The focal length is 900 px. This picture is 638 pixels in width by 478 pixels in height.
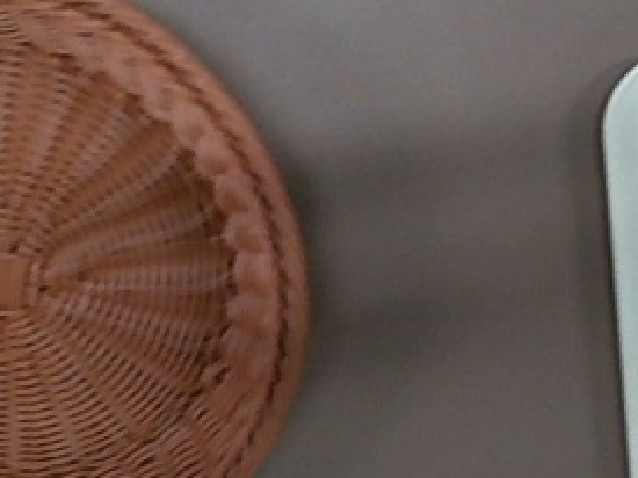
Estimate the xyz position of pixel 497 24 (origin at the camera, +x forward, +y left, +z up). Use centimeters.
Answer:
(42.1, -8.2, 9.7)

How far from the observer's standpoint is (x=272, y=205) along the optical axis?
38.2 centimetres

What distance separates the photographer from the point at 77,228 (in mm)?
431

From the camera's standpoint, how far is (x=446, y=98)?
1.406ft

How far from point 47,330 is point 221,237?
101 millimetres

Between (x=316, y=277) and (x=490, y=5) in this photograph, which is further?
(x=316, y=277)

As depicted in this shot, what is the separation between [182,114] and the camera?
0.391 m

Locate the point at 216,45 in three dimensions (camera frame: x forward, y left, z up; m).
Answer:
(0.422, 0.047, 0.088)

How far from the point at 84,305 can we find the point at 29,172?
0.068 metres

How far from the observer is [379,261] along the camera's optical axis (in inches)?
17.59

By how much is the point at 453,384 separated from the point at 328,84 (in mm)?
164

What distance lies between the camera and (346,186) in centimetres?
43.8

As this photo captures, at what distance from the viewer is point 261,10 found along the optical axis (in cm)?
41.9

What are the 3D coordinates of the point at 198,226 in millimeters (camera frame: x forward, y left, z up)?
(430, 57, 6)

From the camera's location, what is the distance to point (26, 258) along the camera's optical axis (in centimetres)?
43.5

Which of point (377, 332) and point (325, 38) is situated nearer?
point (325, 38)

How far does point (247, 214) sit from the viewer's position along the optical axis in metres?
0.396

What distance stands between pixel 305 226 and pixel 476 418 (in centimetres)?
13.7

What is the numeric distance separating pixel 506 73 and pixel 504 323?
0.123m

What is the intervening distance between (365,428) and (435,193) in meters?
0.129
